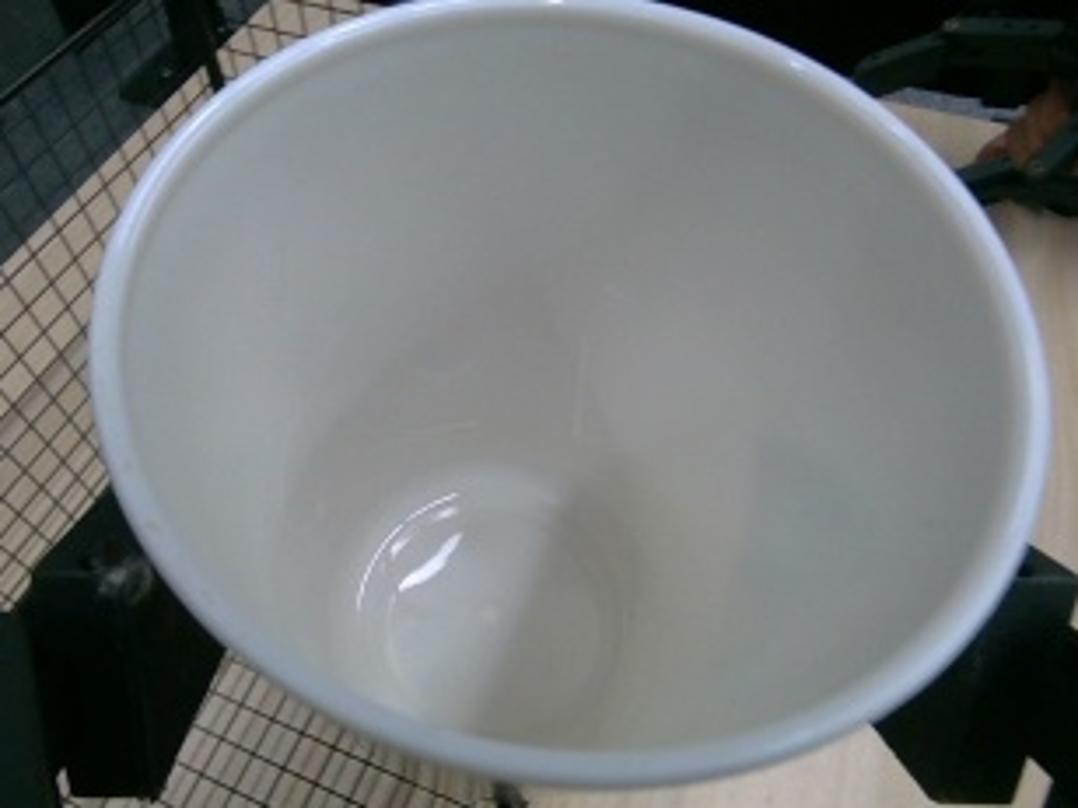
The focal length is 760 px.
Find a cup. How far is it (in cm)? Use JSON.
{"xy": [572, 383], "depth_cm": 10.8}
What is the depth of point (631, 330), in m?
0.091
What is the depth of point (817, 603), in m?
0.066
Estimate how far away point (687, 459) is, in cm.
9.6
